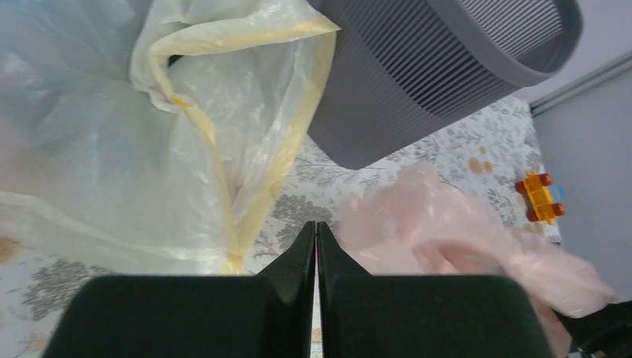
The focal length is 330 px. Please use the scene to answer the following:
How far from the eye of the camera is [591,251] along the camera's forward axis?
72.1 cm

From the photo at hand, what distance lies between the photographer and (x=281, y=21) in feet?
1.065

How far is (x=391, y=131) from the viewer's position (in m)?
0.410

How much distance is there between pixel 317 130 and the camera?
0.496 metres

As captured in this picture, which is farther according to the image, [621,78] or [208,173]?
[621,78]

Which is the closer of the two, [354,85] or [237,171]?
[354,85]

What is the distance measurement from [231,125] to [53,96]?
0.660 ft

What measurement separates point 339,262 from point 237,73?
0.396 meters

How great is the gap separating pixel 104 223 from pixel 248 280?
32.6 centimetres

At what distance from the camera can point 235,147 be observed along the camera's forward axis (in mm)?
451

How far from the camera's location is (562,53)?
1.085ft

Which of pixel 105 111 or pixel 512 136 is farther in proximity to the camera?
pixel 512 136

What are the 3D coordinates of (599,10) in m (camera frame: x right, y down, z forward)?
(0.523, -0.311, 0.603)

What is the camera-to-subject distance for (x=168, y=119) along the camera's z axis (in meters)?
0.371

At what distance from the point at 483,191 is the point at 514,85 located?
0.417 meters

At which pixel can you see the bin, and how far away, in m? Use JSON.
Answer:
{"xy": [426, 78], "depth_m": 0.323}

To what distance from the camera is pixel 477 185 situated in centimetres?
66.0

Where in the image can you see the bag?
(457,241)

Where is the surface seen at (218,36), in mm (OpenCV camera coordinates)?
(-95, -138, 327)
